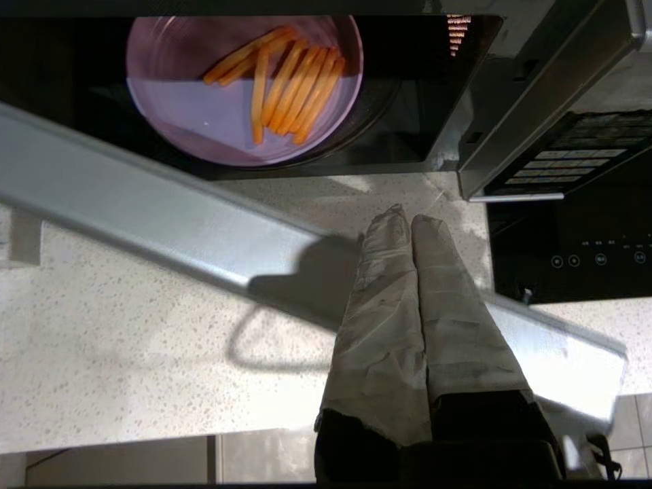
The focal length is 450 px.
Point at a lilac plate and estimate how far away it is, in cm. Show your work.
Pixel: (197, 114)
Opposite edges: (130, 92), (358, 90)
Size in the image = √((358 − 130)² + (92 − 90)²) = 228 px
Physical size ≈ 19.4 cm
Distance from the camera = focal length × physical size ÷ size in the image = 450 × 19.4 ÷ 228 = 38.3 cm
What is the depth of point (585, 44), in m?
0.224
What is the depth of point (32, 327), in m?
0.424
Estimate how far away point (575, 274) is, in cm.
46.6
